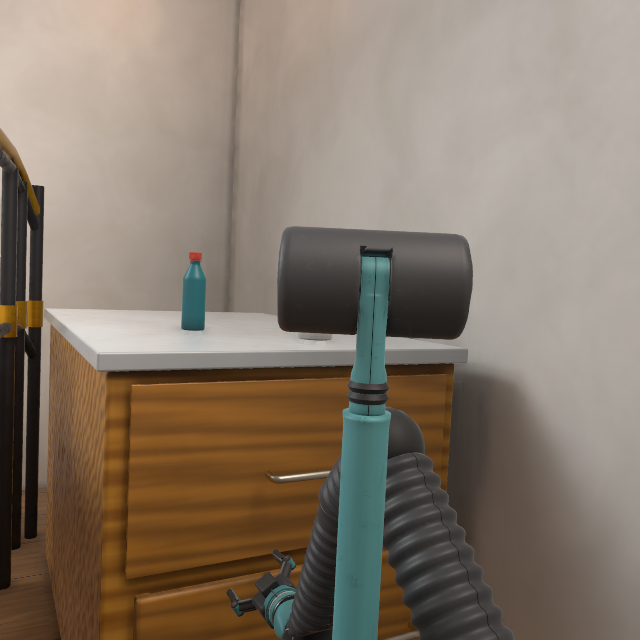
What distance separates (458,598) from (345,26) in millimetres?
2074

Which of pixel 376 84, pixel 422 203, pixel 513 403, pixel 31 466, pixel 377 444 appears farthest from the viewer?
pixel 31 466

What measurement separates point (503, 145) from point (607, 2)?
0.365 meters

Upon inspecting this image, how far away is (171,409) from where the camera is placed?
1.134 meters

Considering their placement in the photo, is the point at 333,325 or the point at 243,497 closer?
the point at 333,325

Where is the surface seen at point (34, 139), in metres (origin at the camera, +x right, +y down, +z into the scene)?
(-1.302, -0.823, 2.794)

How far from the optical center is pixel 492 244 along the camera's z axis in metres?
1.548

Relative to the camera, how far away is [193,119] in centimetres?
312.5

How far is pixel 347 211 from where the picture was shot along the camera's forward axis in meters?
2.187

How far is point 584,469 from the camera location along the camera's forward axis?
1298mm

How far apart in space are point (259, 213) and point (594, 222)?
6.134ft

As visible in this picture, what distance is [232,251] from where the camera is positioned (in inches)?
127.53

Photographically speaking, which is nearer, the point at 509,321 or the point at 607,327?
the point at 607,327

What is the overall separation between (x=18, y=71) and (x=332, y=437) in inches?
95.05

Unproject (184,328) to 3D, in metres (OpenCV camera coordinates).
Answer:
(-0.348, 0.022, 1.574)

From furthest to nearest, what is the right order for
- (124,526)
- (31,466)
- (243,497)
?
(31,466) → (243,497) → (124,526)

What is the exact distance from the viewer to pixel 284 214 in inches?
104.86

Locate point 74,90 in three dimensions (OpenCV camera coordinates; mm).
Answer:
(-1144, -1070, 2856)

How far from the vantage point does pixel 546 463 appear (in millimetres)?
1387

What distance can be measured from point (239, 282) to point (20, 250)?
45.34 inches

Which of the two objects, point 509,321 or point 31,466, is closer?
point 509,321

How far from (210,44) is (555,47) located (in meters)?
2.215

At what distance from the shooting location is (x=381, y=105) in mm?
2003
